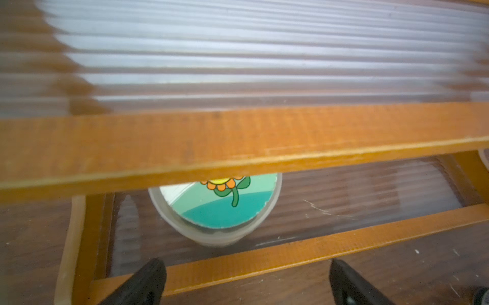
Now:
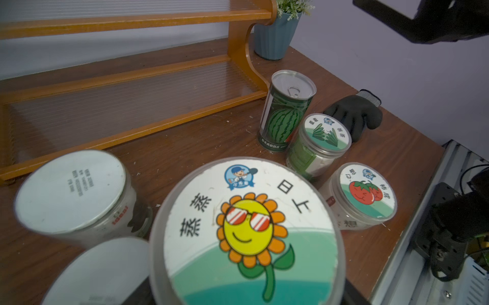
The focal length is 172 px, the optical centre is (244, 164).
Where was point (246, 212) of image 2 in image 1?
moved
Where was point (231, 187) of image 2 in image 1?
moved
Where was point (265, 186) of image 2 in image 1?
moved
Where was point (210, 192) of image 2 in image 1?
moved
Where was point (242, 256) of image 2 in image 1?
moved
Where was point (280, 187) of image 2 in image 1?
moved
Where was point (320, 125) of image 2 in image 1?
out of view
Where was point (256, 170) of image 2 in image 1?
moved
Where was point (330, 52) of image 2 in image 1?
out of view
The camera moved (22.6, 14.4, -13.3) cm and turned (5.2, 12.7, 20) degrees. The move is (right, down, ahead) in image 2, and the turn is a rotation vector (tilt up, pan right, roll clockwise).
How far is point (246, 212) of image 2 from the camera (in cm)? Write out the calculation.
Match in image 1: it moved, so can't triangulate
Depth ≈ 7.7 cm
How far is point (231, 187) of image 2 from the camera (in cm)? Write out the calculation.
Match in image 1: it moved, so can't triangulate
Depth ≈ 8.8 cm
